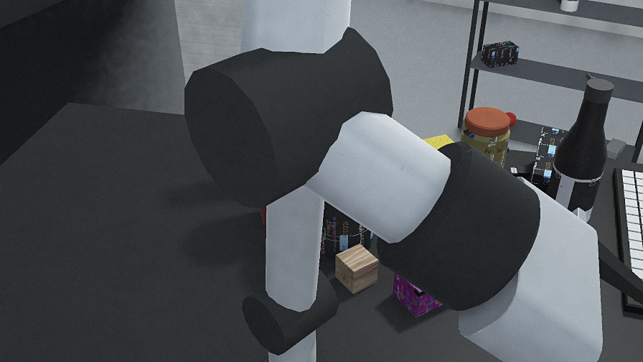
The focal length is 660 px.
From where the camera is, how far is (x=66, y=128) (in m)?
1.147

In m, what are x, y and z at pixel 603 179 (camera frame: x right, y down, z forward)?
(0.433, -0.002, 1.018)

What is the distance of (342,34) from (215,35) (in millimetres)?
2410

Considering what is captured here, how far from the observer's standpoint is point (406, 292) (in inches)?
31.15

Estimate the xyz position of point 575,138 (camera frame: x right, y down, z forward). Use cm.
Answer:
(30.9, -5.2, 80.8)

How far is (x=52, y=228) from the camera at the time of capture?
3.048 ft

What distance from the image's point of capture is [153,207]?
0.967 m

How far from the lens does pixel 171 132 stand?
1136 mm

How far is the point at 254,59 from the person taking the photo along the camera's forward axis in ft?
0.854

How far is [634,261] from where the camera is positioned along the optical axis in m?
0.845

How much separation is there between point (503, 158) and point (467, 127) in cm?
6.8

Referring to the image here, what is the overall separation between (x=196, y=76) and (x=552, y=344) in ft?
0.596

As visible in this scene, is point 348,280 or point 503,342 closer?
point 503,342

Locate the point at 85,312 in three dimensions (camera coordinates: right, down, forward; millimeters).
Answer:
(-284, 158, 799)

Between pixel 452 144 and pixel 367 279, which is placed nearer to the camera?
pixel 452 144

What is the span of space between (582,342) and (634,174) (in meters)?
0.820

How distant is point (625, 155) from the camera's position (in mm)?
2690

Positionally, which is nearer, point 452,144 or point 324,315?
point 452,144

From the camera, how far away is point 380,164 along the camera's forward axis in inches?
10.72

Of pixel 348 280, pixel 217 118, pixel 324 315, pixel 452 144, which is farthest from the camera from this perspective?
pixel 348 280

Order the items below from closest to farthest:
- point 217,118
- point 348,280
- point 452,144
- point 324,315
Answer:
point 217,118
point 452,144
point 324,315
point 348,280

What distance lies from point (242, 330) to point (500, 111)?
44.6 centimetres
